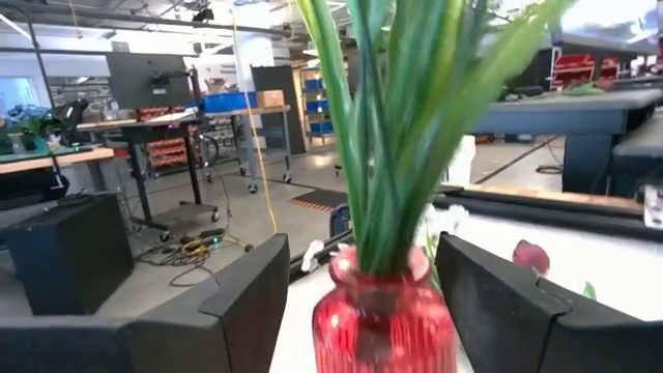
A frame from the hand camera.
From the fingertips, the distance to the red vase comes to 24 millimetres.
